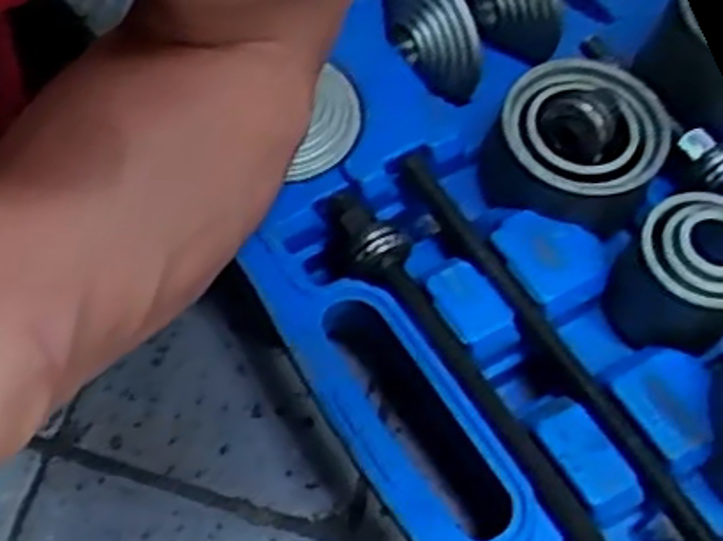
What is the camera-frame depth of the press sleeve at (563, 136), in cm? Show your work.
Edges: (497, 116), (664, 162)
Actual size parallel to the image plane ≈ 9.0 cm
Size in pixels = sqrt((664 - 497)^2 + (162 - 116)^2) = 173 px
Focal length ≈ 1020 px
Depth = focal length * actual size / size in pixels = 1020 * 9.0 / 173 = 53.1 cm
